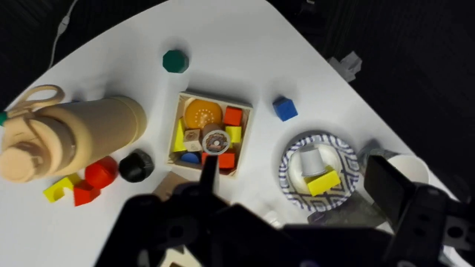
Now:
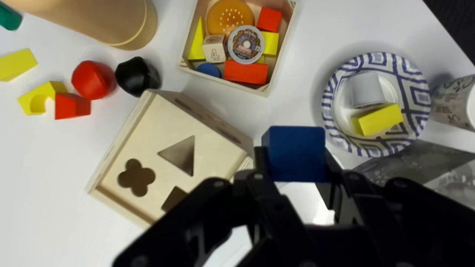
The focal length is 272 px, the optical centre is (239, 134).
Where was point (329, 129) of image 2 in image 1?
[286, 194]
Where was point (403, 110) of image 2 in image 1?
[342, 171]
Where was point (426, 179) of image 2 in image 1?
hidden
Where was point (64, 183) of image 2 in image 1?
[86, 246]
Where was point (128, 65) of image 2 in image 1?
[128, 160]
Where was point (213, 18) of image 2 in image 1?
[190, 116]
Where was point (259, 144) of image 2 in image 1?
[236, 203]
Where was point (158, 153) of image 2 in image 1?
hidden
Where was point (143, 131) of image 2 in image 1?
hidden
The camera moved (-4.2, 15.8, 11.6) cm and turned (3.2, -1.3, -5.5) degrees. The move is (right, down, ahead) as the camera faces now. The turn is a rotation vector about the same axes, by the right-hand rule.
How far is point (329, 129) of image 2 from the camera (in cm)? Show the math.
Match in image 1: (286, 194)
Lens distortion: small
Without the rotation = (286, 194) rotated by (-3.2, 1.3, 5.5) degrees = (286, 215)
Shift in y = 215 - 129 = 86 px
Pixels from centre = 215 - 134 = 81 px
Depth = (focal length * move down - pixels from centre * move ahead) / shift = (272 * 15.8 - 81 * 11.6) / 86 = (4297.6 - 939.6) / 86 = 3358 / 86 = 39.0 cm
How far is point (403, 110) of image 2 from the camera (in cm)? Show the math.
Match in image 1: (342, 171)
Lens distortion: small
Without the rotation = (342, 171) rotated by (-3.2, 1.3, 5.5) degrees = (345, 197)
Shift in y = 197 - 110 = 87 px
Pixels from centre = 197 - 134 = 63 px
Depth = (focal length * move down - pixels from centre * move ahead) / shift = (272 * 15.8 - 63 * 11.6) / 87 = (4297.6 - 730.8) / 87 = 3566.8 / 87 = 41.0 cm
